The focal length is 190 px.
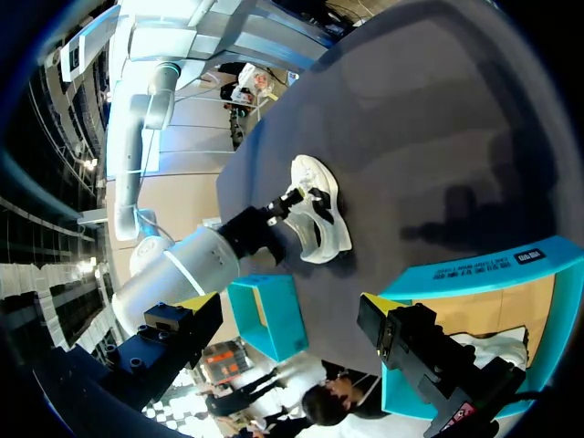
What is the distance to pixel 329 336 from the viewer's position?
539 mm

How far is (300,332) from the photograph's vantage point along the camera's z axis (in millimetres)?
626

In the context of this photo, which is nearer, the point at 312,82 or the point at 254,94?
the point at 312,82

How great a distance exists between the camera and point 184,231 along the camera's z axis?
6.788ft

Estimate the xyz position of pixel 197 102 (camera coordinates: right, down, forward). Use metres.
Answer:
(-1.423, -1.852, 2.282)

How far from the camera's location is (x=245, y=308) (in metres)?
0.888

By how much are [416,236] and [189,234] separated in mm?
2307

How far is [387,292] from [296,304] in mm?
449

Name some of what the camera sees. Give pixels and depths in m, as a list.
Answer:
- white shoe [321,216]: 0.428 m

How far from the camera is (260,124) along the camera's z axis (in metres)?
0.732

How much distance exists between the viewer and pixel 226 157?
8.123 ft

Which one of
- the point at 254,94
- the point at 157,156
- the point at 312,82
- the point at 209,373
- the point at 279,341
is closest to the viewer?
the point at 312,82

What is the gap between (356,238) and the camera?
1.461 feet

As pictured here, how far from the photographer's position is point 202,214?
220.7cm

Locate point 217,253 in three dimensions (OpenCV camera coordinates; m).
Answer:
(-0.096, 0.039, 0.240)

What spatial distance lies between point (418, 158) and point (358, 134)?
0.519 ft

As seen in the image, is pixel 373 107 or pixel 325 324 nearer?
pixel 373 107

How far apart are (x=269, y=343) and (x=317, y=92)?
0.928 m
